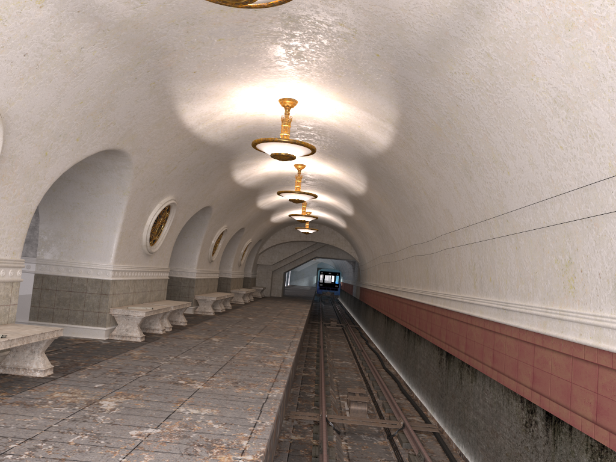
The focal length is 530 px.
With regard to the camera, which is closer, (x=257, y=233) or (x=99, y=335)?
(x=99, y=335)

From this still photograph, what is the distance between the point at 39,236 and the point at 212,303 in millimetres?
6534

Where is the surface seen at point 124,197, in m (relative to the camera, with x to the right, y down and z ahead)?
(-2.96, -0.55, 8.63)

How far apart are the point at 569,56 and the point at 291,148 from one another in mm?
4846

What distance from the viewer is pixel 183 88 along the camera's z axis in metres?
7.10

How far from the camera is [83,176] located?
27.6ft

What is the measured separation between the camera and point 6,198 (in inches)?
222

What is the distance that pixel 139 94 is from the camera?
661cm

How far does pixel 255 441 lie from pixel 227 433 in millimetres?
276

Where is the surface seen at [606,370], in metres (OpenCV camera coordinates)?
(2.19, 1.02, 3.92)

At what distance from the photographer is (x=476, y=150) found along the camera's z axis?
19.3ft

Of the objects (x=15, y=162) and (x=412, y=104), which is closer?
(x=15, y=162)

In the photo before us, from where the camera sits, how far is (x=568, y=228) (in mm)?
4487

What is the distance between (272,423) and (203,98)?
4.81m

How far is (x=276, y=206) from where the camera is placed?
19.6 metres

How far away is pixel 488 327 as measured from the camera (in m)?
6.67

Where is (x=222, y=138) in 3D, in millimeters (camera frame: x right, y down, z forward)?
(-1554, -1686, 9742)

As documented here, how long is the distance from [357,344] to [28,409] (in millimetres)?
14747

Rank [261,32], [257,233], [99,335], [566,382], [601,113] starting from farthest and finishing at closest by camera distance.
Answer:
[257,233]
[99,335]
[261,32]
[566,382]
[601,113]

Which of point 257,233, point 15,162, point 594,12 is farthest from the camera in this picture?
point 257,233

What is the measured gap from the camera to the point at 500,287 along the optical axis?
247 inches

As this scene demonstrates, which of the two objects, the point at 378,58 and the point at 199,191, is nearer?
the point at 378,58

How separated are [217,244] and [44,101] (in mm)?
11529
